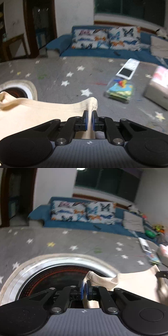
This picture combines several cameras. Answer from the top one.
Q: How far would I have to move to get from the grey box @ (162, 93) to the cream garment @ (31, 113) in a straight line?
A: Best guess: 11.7 inches.
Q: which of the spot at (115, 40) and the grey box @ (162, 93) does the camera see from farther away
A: The spot at (115, 40) is further away.
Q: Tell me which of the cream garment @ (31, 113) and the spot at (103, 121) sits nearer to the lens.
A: That would be the spot at (103, 121).
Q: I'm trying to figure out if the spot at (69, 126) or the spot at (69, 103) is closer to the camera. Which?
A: It looks like the spot at (69, 126) is nearer.
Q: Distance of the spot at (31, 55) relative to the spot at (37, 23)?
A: 67.2 inches or so.
